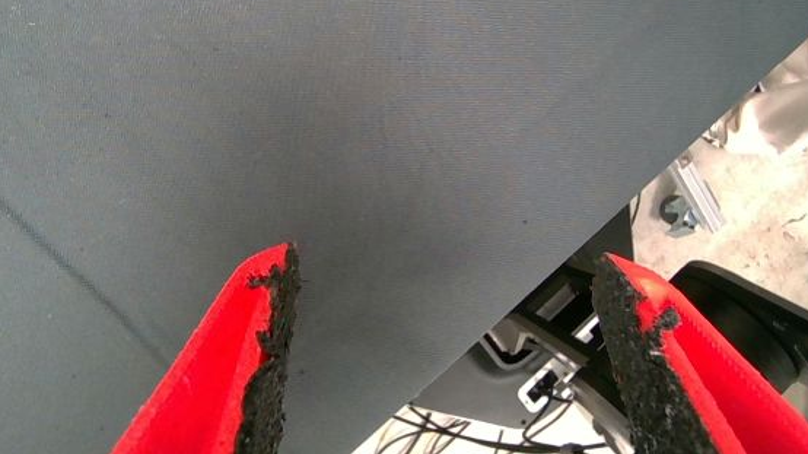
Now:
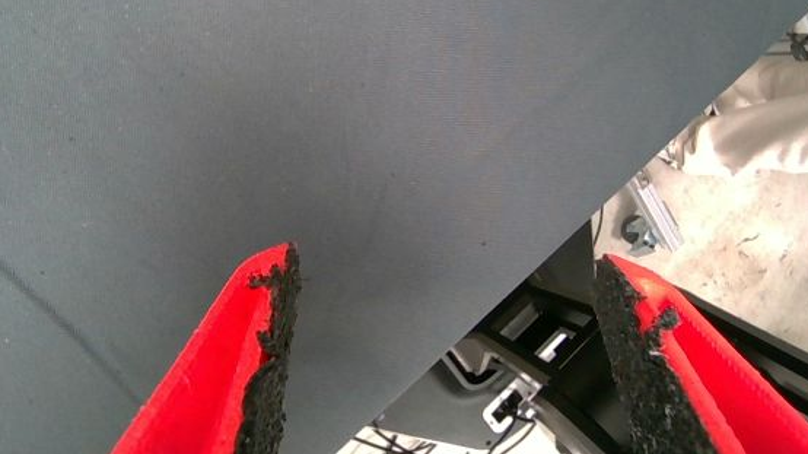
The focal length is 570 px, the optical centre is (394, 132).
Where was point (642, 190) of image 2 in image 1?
[682, 169]
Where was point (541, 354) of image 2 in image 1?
[578, 334]
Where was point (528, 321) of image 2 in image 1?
[564, 302]
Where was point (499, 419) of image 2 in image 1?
[534, 399]
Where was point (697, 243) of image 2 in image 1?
[740, 223]
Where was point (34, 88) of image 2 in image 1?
[68, 64]
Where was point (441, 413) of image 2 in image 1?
[475, 392]
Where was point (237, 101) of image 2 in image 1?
[271, 76]
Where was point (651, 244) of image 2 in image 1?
[691, 225]
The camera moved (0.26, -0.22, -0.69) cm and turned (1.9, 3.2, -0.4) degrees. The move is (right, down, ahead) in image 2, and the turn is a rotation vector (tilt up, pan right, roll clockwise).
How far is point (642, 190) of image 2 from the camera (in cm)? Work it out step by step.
Match in image 1: (682, 169)
Lens distortion: small
Without the rotation = (682, 169) rotated by (-1.9, -3.2, 0.4) degrees = (643, 189)
Parallax in x = 643 - 642 = 1 px, too small to triangulate
Depth: about 118.3 cm
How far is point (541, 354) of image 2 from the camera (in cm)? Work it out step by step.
Match in image 1: (578, 334)
Lens distortion: small
Without the rotation = (578, 334) rotated by (-1.9, -3.2, 0.4) degrees = (544, 353)
Parallax in x = 544 - 541 = 3 px, too small to triangulate
Depth: about 70.9 cm
